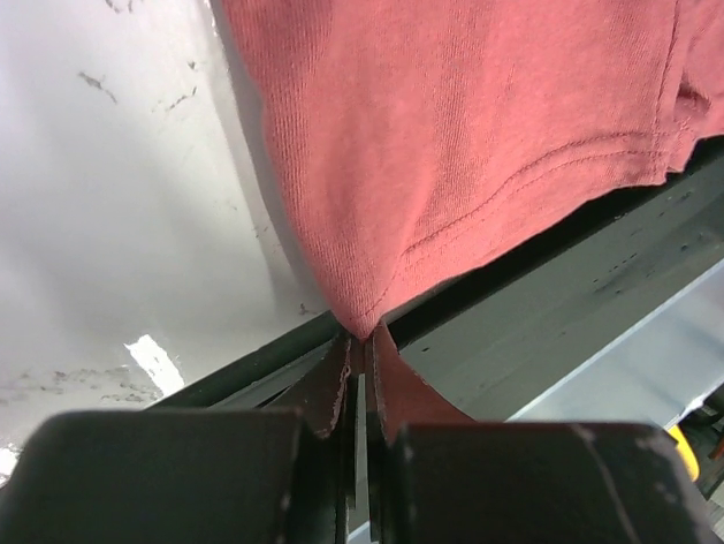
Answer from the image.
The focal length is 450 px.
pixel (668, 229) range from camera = 9.8 inches.
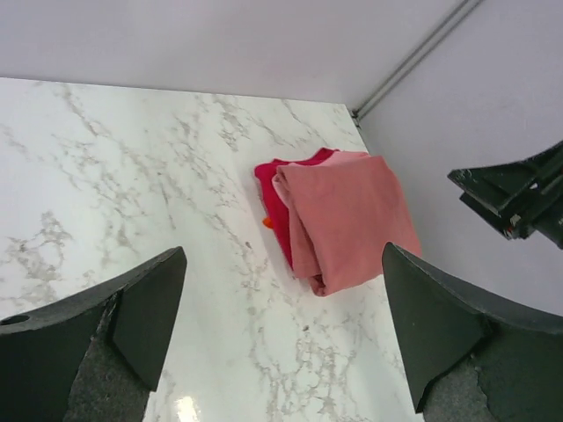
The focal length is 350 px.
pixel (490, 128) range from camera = 26.8 inches.
